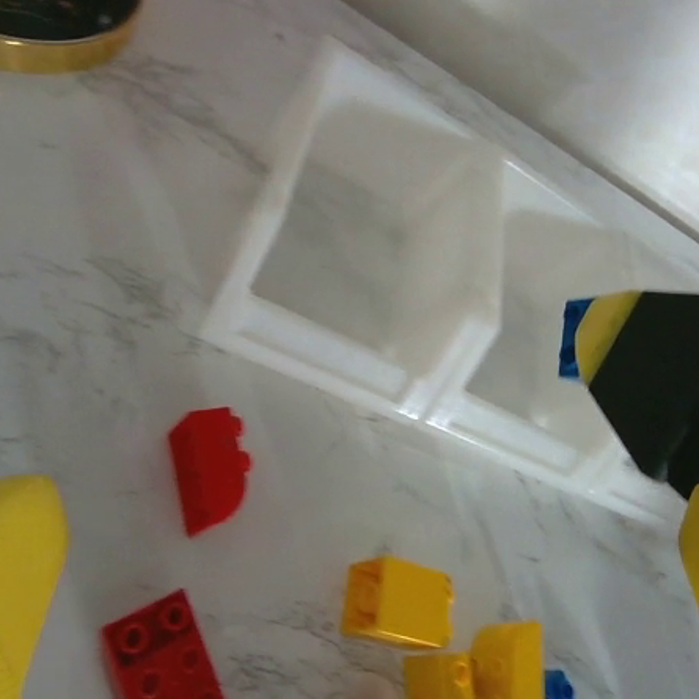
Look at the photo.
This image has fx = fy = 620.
Question: From this photo, how wide is the yellow lego at (398, 600)?
Answer: 48 mm

Question: what is distance of the yellow lego at (398, 600) to the camera
Answer: 269 mm

